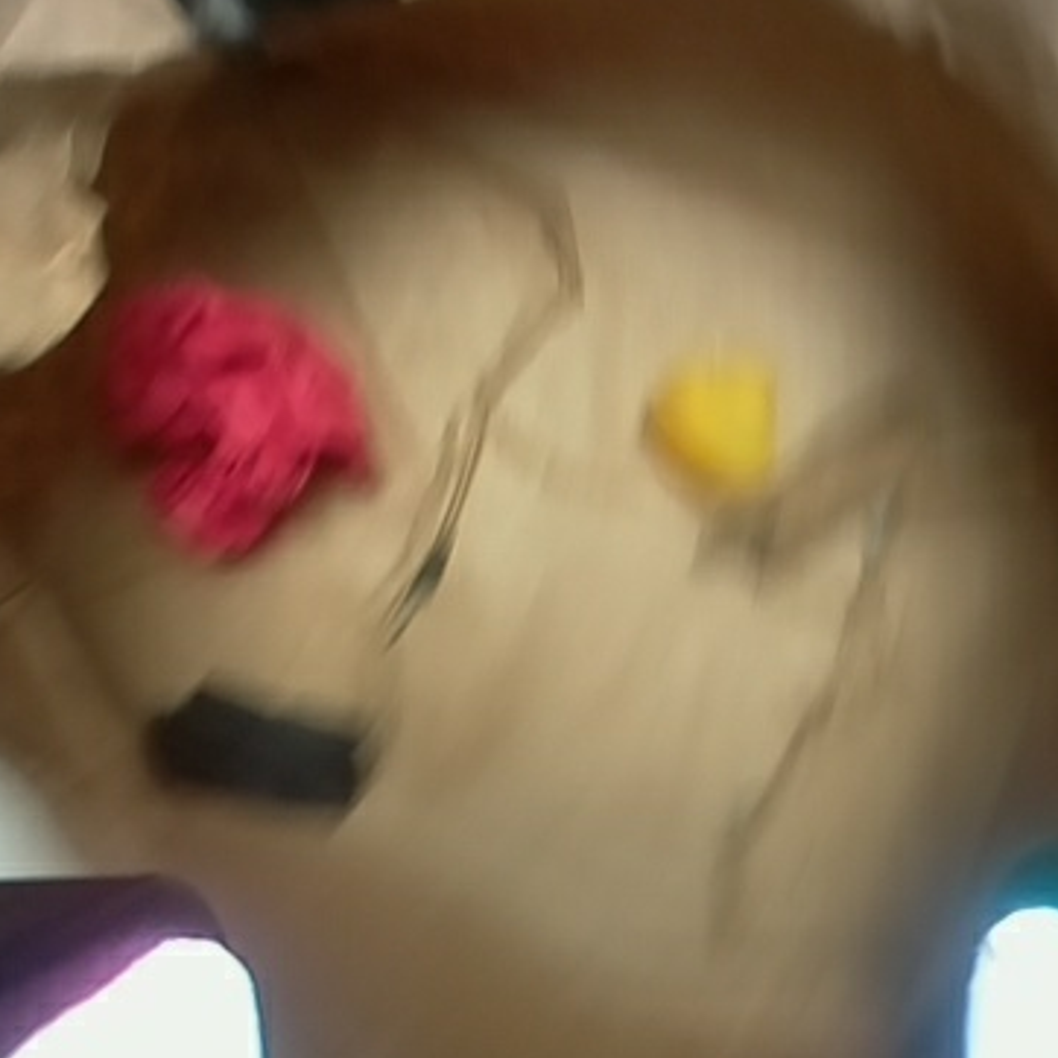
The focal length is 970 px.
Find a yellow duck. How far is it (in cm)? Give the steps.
Position in the image: (711, 425)
Edge pixels: (711, 360), (711, 501)
Size in pixels = 501 - 360 = 141 px
Physical size: about 3.7 cm
Distance from the camera = focal length * physical size / size in pixels = 970 * 3.7 / 141 = 25.5 cm
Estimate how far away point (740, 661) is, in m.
0.253
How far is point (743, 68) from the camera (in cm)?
22.4
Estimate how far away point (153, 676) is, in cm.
23.7
